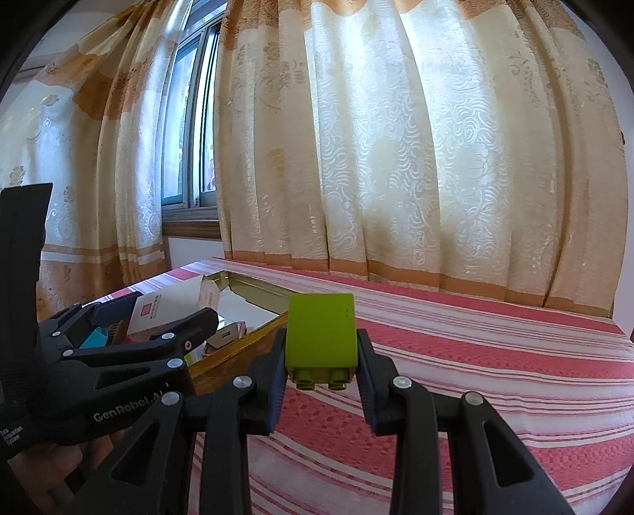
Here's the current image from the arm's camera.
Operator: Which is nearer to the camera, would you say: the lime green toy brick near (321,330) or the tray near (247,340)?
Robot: the lime green toy brick
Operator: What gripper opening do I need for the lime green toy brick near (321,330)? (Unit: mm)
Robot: 31 millimeters
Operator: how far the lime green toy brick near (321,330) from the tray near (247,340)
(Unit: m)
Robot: 0.141 meters
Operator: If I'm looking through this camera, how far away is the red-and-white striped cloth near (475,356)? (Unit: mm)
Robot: 254 millimeters
